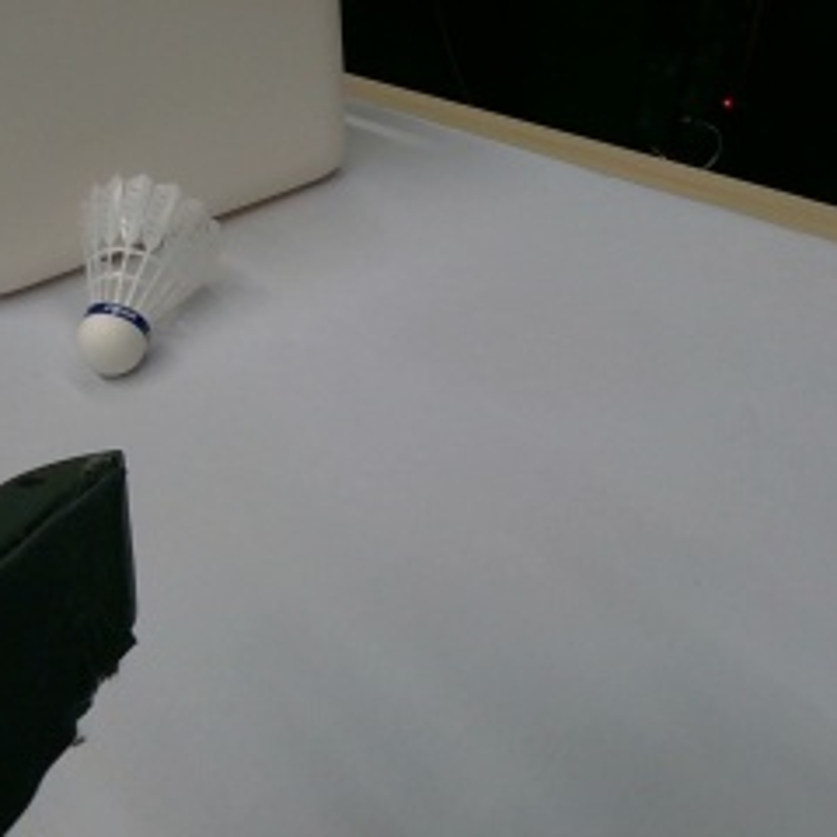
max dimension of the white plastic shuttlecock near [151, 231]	0.072 m
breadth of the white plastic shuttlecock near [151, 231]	0.048 m
